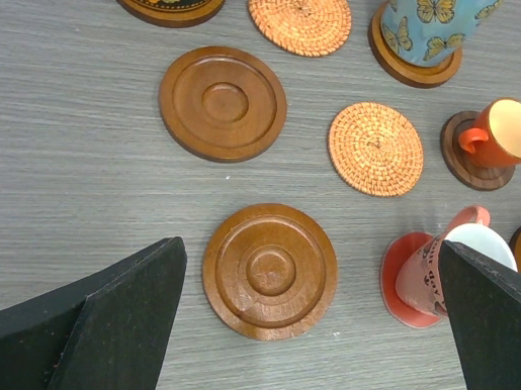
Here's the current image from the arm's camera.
Prompt: If this photo were flipped left-to-right, on which side would the orange cup appear, left or right?
Response: left

Prompt: If air were blown at the orange cup from the photo's middle outward, which way would the orange cup be pushed, right or left?
Response: right

